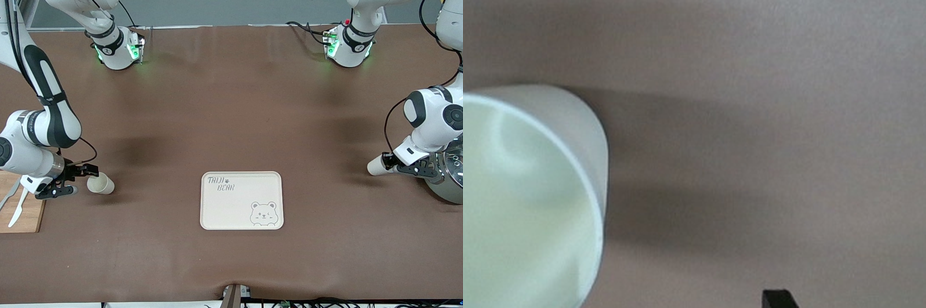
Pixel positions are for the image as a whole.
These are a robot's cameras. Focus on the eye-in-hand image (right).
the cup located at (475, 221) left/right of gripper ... Left
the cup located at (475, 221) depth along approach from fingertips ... 36 mm
